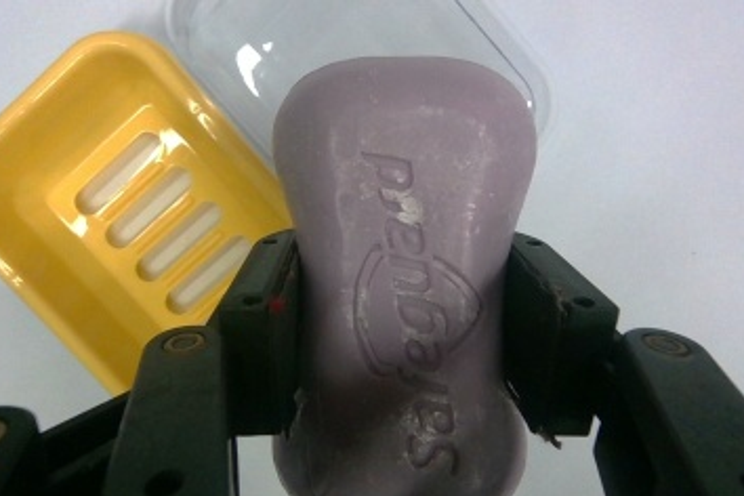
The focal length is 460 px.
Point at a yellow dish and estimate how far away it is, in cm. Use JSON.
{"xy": [114, 198], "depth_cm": 17.6}
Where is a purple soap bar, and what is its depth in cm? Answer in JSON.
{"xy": [406, 131], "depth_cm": 6.9}
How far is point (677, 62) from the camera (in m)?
0.179
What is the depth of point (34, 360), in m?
0.193
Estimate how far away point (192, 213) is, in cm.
17.7
